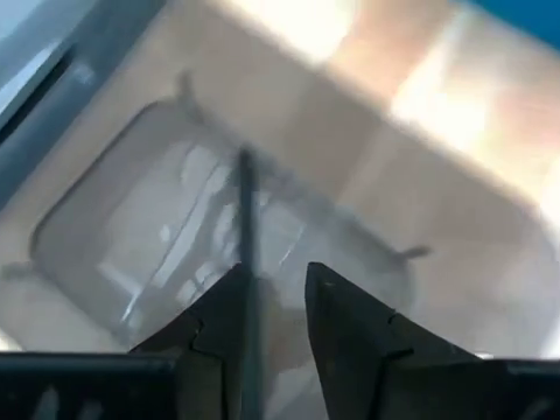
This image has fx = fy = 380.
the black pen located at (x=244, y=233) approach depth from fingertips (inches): 3.1
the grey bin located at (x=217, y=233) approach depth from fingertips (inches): 3.2
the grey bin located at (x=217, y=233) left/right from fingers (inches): 1.0 to the left
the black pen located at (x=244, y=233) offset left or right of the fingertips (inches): 0.4 to the left
